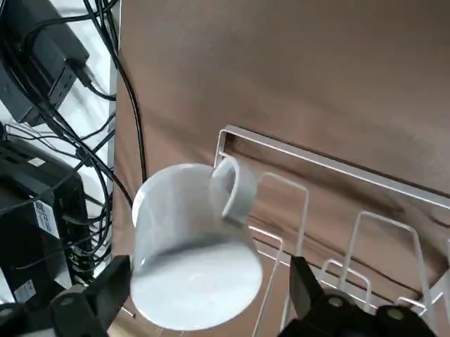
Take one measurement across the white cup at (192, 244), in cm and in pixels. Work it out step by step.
True span ≈ 6.1 cm
Opposite edges: (135, 248), (252, 241)
Span in pixels = √((252 − 135)² + (248 − 241)²) = 117 px
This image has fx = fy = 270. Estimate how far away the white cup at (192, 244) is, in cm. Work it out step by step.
Distance = focal length × true span / span in pixels = 270 × 6.1 / 117 = 14.1 cm
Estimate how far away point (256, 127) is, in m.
0.26
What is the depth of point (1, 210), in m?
0.40
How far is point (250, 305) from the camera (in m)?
0.38
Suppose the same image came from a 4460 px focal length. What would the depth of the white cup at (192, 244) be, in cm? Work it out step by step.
Distance = focal length × true span / span in pixels = 4460 × 6.1 / 117 = 232.5 cm
